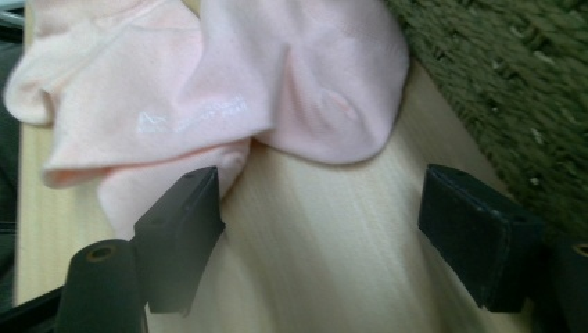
**Question:** How much distance separates the camera from the pink socks @ (x=208, y=89)? A rough figure will do.
**Answer:** 11cm.

**Question:** which one is more distant the spot at (x=344, y=122) or the spot at (x=567, y=70)
**Answer:** The spot at (x=344, y=122).

**Question:** Calculate the distance from the spot at (x=90, y=140) to the pink socks @ (x=208, y=89). A rough figure will do.
**Answer:** 4cm.

**Question:** What's the straight distance from the spot at (x=344, y=122) over to the spot at (x=89, y=144)? A rough figure will do.
**Answer:** 9cm.

**Question:** Not the pixel distance, the real one: how far is the spot at (x=125, y=35) from the spot at (x=567, y=70)? A rough figure will do.
**Answer:** 16cm.

**Question:** From the viewpoint of this shot, is the spot at (x=106, y=212) under 5cm away? True or false?
**Answer:** False.

